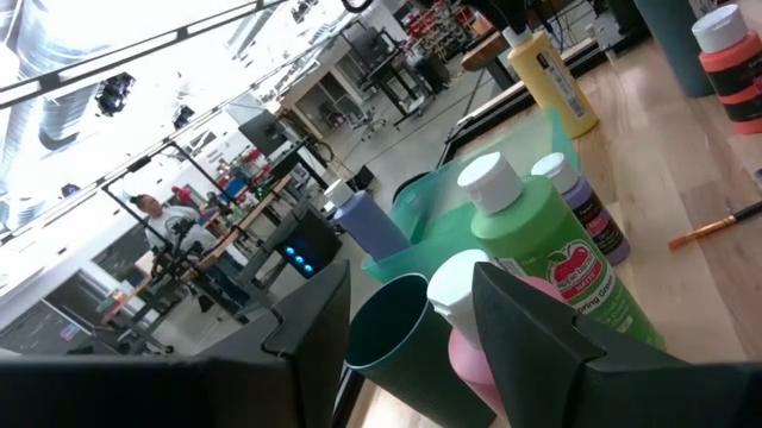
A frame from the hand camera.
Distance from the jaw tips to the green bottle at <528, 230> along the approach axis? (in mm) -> Around 77 mm forward.
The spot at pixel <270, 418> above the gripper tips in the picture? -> Nope.
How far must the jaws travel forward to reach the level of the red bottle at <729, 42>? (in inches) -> 8.3 in from the fingertips.
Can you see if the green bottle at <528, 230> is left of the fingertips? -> Nope
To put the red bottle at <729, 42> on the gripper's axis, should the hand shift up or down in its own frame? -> Move the gripper up.
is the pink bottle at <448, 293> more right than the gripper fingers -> Yep
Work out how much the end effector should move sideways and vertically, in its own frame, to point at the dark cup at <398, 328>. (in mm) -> It's 1 mm right and 133 mm down.
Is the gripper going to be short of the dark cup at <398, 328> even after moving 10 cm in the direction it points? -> Yep
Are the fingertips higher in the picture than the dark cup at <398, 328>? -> Yep.
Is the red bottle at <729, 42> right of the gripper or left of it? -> The red bottle at <729, 42>? right.
